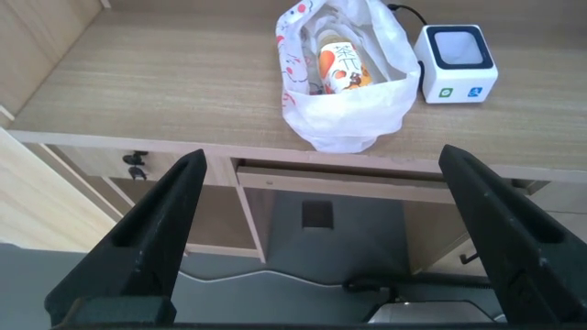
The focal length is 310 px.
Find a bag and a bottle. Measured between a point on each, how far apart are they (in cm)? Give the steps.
Bag: pixel (341, 120), depth: about 37.1 cm
Bottle: pixel (345, 76), depth: about 41.5 cm
Difference across the image: about 6.8 cm
Depth difference = 41.5 - 37.1 = 4.4 cm
Total distance = sqrt(difference across the image^2 + depth difference^2) = sqrt(6.8^2 + 4.4^2) = 8.1 cm
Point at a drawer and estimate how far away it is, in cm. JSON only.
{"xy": [98, 160], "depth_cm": 50.8}
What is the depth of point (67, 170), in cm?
55.5
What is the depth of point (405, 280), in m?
1.005
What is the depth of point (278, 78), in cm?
50.1
